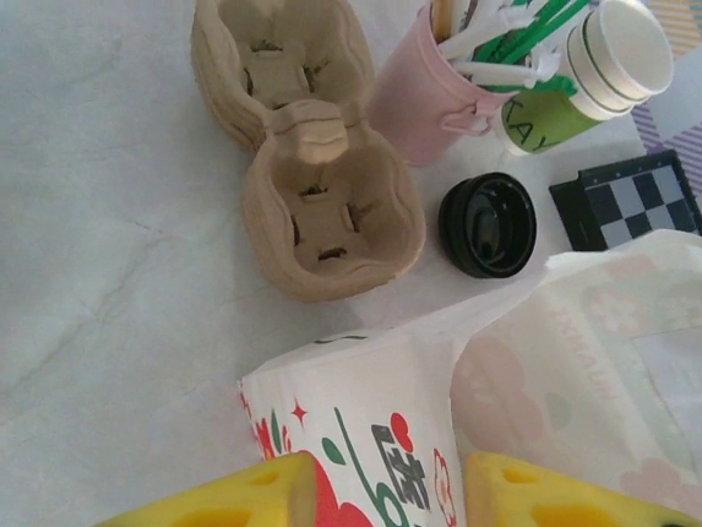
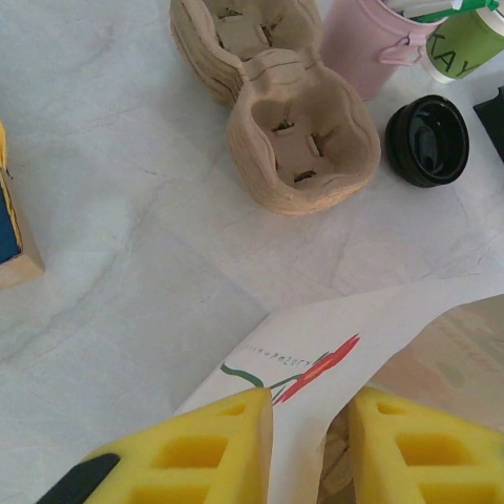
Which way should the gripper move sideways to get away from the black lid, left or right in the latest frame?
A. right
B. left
B

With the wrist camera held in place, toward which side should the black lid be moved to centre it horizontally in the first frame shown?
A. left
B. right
A

